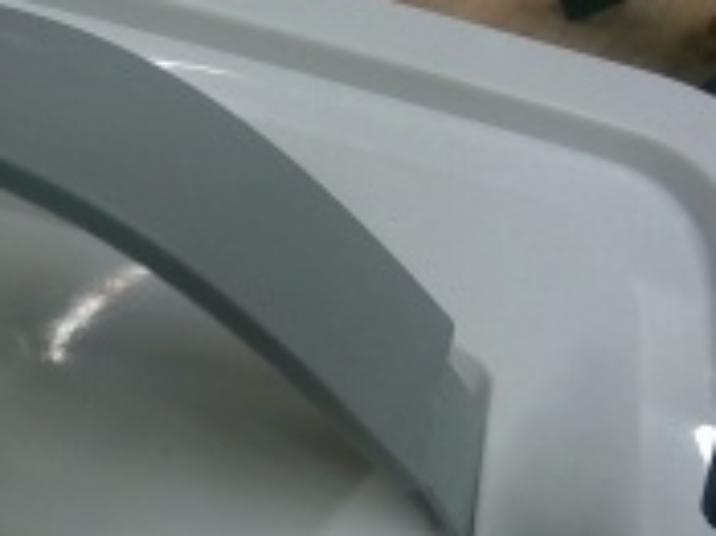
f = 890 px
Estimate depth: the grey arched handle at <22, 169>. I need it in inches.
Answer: 3.0 inches
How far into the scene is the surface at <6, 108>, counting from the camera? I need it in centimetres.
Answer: 8.2 centimetres
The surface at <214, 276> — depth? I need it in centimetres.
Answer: 8.4 centimetres
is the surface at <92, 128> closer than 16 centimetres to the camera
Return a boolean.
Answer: true
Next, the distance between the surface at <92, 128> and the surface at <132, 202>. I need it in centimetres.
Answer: 1.0 centimetres
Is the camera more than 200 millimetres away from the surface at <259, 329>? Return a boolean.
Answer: false
